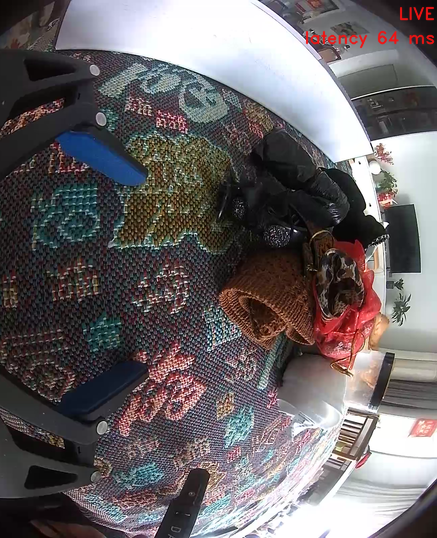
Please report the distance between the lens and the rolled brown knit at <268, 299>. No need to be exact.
113 millimetres
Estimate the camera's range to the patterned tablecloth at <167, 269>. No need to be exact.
125 millimetres
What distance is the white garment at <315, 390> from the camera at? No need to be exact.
151 millimetres
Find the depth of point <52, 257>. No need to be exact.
85 millimetres
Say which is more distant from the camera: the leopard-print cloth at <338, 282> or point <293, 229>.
point <293, 229>
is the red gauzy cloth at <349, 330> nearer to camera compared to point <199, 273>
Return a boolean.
true
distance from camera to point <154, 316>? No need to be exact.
118 millimetres
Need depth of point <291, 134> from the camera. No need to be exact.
231 millimetres
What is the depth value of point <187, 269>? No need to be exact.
133 millimetres
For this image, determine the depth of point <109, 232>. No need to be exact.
104 millimetres
